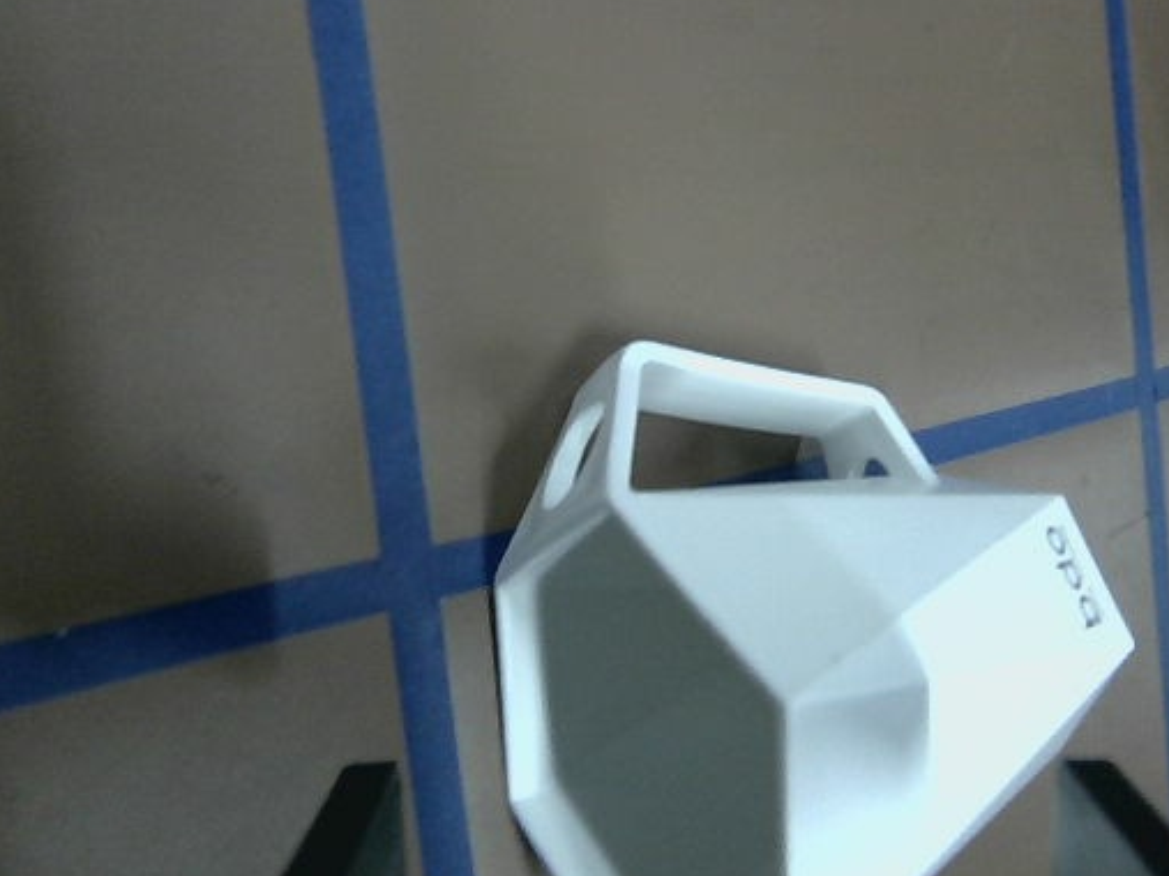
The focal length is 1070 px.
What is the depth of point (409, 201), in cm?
19.7
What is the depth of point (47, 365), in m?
0.17
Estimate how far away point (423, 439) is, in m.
0.20
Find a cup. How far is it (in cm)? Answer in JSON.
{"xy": [828, 688], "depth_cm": 15.6}
